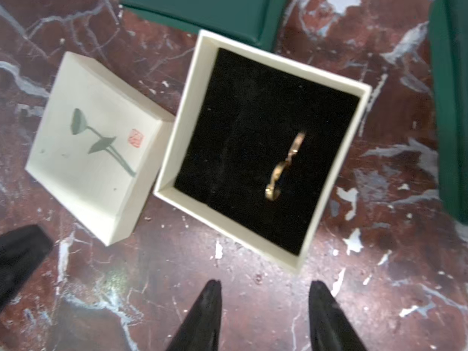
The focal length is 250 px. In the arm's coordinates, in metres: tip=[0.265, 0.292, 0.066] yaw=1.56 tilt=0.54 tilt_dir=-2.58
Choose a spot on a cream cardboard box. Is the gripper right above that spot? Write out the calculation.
Cream cardboard box: pixel (104, 130)
Where the gripper would land: (284, 255)
Error right in the image ≈ -0.118 m
Error up in the image ≈ 0.059 m
Image right, in the arm's axes = (cos(yaw), sin(yaw)) = (cos(1.56), sin(1.56)) = (0.011, 1.000)
Image up, in the arm's axes = (-sin(yaw), cos(yaw)) = (-1.000, 0.011)
Move = error right × image right + error up × image up = -0.118 × (0.011, 1.000) + 0.059 × (-1.000, 0.011) = (-0.060, -0.117) m
New position = tip + move = (0.265, 0.292) + (-0.060, -0.117) = (0.205, 0.175) m
Length of the move = √((-0.060)² + (-0.117)²) = 0.131 m
Lined up (within 0.02 m)? 0.131 ≥ 0.02, so no
